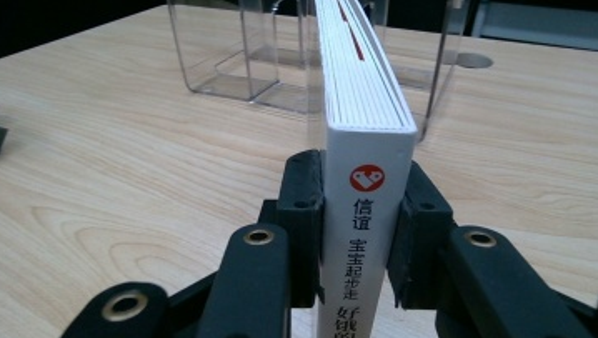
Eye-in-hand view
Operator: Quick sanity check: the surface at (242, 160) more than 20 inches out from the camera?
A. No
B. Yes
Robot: A.
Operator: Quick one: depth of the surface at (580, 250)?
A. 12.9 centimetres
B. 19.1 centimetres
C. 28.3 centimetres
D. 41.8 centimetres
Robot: B.
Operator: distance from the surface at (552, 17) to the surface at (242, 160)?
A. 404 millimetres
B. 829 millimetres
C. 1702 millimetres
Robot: C.
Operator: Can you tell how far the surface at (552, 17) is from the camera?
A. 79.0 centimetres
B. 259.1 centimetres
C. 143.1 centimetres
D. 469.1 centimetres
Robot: C.
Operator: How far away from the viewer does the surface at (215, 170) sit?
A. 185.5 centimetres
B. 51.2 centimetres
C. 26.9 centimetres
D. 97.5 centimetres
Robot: C.
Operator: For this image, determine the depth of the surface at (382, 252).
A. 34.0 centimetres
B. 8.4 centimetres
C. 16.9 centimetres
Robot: B.
